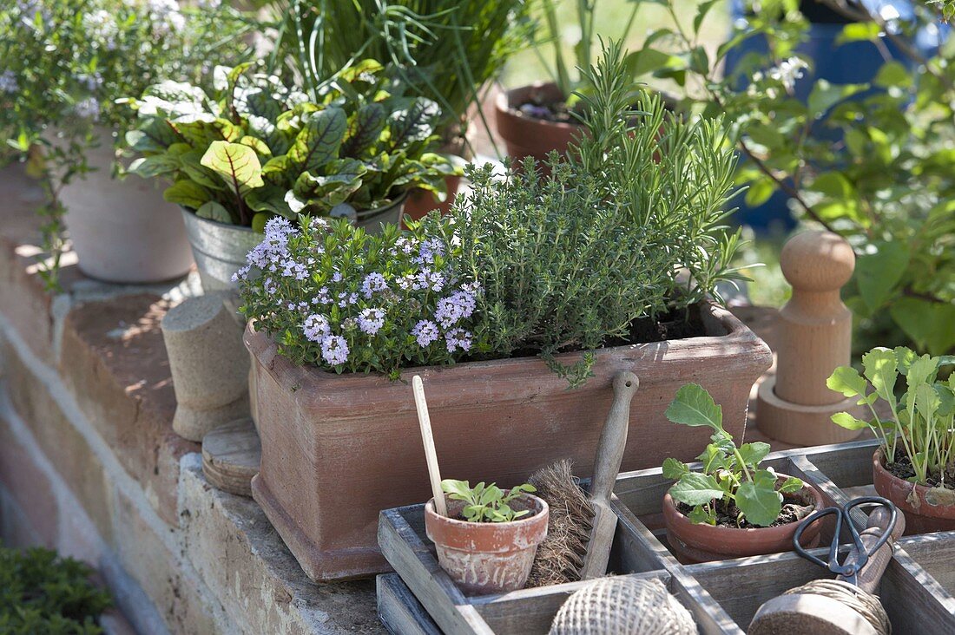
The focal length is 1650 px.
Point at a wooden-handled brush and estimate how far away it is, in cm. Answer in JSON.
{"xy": [580, 509], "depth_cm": 117.0}
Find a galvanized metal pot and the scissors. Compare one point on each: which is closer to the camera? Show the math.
Galvanized metal pot: pixel (239, 242), depth ≈ 141.7 cm
Scissors: pixel (857, 540), depth ≈ 109.5 cm
Depths: 109.5 < 141.7
Closer: scissors
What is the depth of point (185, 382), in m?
1.445
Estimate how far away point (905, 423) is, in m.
1.212
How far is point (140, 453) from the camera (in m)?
1.568
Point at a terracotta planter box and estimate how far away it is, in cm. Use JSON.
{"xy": [470, 426], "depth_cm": 120.8}
